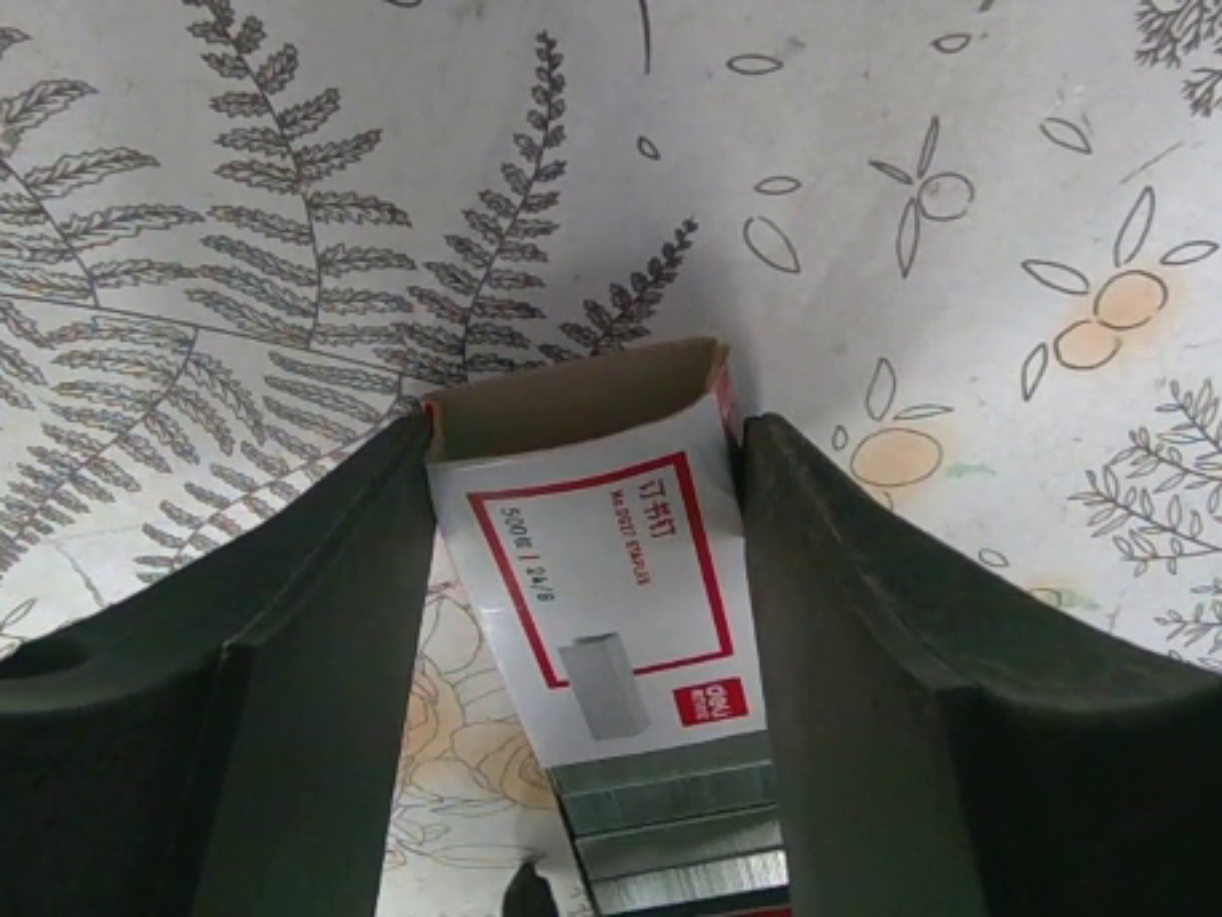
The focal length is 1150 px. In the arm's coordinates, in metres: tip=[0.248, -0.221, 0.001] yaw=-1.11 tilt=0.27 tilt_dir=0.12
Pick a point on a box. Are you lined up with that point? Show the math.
Box: pixel (581, 477)
Where the gripper would land: (590, 432)
Offset right in the picture ≈ -0.002 m
Offset up in the picture ≈ 0.004 m
Picture right, in the arm's axes = (cos(yaw), sin(yaw)) = (cos(-1.11), sin(-1.11)) = (0.445, -0.896)
Picture up, in the arm's axes = (-sin(yaw), cos(yaw)) = (0.896, 0.445)
Move = offset right × picture right + offset up × picture up = -0.002 × (0.445, -0.896) + 0.004 × (0.896, 0.445) = (0.003, 0.004) m
Goal = tip + move = (0.248, -0.221) + (0.003, 0.004) = (0.251, -0.217) m
Length of the move = √(0.003² + 0.004²) = 0.005 m
Lined up (within 0.02 m)? 0.005 < 0.02, so yes
